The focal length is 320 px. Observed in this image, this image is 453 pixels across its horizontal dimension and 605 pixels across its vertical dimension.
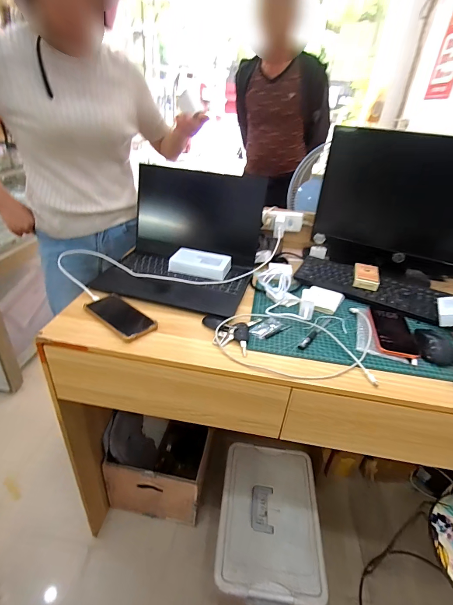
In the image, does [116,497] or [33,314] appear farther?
[33,314]

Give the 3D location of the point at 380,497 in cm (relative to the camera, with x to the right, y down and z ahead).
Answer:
(57.8, 73.1, 119.3)

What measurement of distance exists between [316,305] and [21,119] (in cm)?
80.6

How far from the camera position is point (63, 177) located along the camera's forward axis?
2.636ft

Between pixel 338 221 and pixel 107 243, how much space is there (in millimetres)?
726

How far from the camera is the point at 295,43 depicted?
134.2cm

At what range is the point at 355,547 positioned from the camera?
101.7cm

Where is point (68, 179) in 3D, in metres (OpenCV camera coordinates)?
(-0.404, -0.316, 0.813)

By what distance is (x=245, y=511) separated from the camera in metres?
0.917

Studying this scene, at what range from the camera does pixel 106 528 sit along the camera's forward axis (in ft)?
3.312

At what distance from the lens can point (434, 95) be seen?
211.9 cm

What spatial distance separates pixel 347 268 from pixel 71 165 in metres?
0.777

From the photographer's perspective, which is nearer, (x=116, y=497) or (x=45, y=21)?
(x=45, y=21)

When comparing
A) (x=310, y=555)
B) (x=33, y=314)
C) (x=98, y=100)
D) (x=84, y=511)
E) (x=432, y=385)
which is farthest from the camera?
(x=33, y=314)

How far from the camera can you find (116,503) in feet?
3.354

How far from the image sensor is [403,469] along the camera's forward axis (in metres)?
1.204

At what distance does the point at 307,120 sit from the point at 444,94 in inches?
50.13

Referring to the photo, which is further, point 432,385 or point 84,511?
point 84,511

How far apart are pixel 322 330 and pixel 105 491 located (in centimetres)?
86.6

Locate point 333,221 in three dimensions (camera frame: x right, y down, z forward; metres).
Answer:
(0.352, -0.265, 1.042)

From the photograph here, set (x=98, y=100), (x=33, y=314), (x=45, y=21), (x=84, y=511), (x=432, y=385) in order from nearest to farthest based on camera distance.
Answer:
(x=432, y=385), (x=45, y=21), (x=98, y=100), (x=84, y=511), (x=33, y=314)

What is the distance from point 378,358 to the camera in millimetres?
621

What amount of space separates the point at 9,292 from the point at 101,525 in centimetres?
104.0
